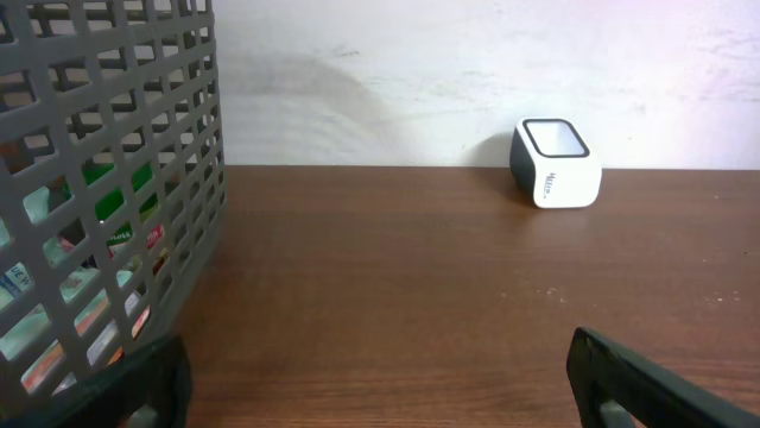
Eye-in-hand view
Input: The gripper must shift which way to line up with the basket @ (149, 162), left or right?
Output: Left.
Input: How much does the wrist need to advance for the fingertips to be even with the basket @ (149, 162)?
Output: Approximately 18 cm.
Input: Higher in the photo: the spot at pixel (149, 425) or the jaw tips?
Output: The jaw tips.
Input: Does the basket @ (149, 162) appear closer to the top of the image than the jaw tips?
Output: Yes.
